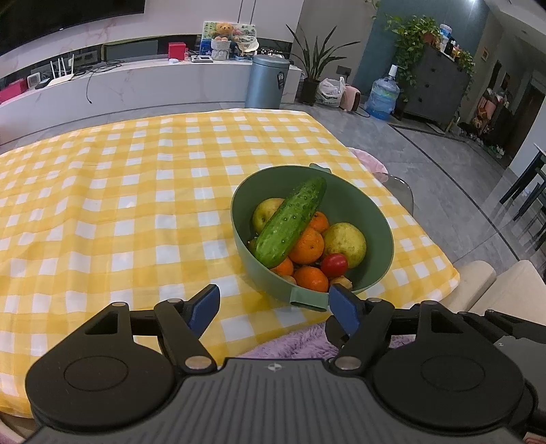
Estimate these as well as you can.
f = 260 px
Set the gripper width for the cherry tomato located at (334, 265): how wide is it? Reply in plain English.
The cherry tomato located at (334, 265) has a width of 3.0 cm.

From this photo, how wide is the cucumber located at (285, 227)? Reply in plain English.
The cucumber located at (285, 227) has a width of 3.4 cm.

Please compute the straight-line distance between the green bowl located at (344, 202) and the yellow checked cloth located at (114, 211). Reply in plain English.
Going straight from the green bowl located at (344, 202) to the yellow checked cloth located at (114, 211) covers 33.6 cm.

Which is further into the scene, the yellow checked cloth located at (114, 211) or the cherry tomato located at (334, 265)? Reply in plain English.
For the yellow checked cloth located at (114, 211) versus the cherry tomato located at (334, 265), the deeper object is the yellow checked cloth.

